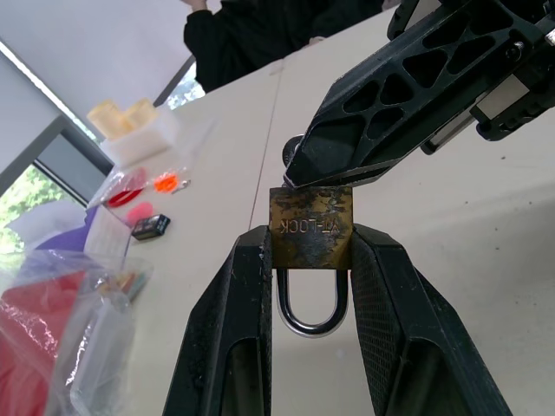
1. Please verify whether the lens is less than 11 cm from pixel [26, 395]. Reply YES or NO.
NO.
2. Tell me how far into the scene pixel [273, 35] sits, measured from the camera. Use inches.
34.8
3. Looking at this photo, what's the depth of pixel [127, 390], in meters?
0.284
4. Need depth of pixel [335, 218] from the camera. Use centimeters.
9.5
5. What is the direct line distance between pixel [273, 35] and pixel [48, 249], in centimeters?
76.3
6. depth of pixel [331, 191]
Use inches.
3.8
